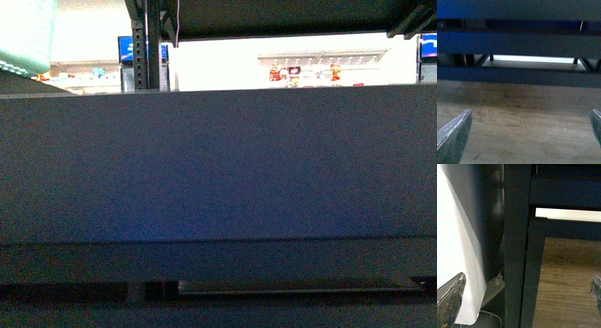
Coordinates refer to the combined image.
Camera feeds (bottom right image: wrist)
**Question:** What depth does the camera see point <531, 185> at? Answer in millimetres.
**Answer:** 213

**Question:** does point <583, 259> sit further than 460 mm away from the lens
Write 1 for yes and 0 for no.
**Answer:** 0

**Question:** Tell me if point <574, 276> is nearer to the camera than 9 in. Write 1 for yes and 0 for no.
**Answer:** 0

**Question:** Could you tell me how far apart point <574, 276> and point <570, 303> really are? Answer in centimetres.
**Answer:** 8.5

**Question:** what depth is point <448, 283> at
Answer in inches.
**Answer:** 3.3

